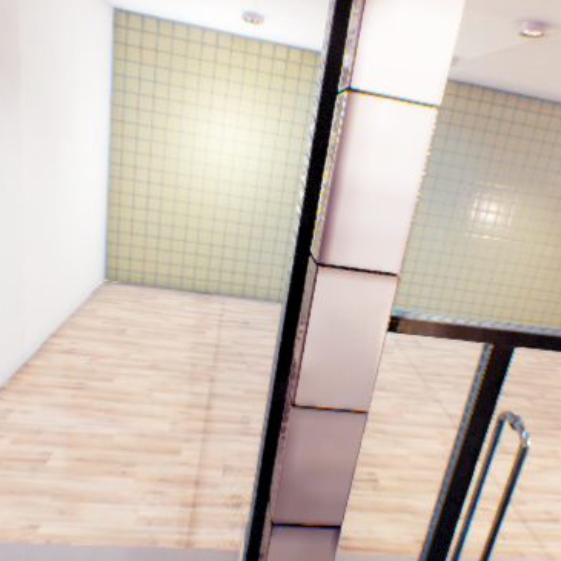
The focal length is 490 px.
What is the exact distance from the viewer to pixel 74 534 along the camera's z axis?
11.8ft

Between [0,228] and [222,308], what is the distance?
4.29m

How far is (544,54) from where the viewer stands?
5.75 m

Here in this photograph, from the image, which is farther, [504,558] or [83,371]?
[83,371]

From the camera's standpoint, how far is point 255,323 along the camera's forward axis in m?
8.33

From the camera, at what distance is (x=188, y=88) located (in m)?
8.49

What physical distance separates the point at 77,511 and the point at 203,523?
3.19 ft

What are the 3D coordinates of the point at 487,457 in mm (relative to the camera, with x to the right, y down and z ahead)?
(1107, 943, 2482)

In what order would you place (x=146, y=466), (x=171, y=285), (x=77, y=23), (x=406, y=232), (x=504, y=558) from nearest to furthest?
(x=406, y=232) < (x=504, y=558) < (x=146, y=466) < (x=77, y=23) < (x=171, y=285)

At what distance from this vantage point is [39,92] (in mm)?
5614

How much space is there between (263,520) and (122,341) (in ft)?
16.8

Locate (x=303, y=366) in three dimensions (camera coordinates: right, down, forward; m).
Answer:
(0.09, 0.33, 1.83)

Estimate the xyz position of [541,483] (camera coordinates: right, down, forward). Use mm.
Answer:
(2795, 2171, 4925)

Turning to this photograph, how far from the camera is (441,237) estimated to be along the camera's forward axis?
942cm

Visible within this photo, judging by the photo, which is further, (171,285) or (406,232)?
(171,285)

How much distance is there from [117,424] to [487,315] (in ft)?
25.5

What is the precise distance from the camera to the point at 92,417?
16.6 feet

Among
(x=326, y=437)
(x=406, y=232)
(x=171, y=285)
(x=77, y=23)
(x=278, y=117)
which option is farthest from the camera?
(x=171, y=285)

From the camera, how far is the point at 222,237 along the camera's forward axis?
9.17 m

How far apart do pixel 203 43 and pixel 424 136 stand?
301 inches

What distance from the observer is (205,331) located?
25.2 ft

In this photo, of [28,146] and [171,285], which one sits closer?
[28,146]

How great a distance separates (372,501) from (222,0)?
5912 mm
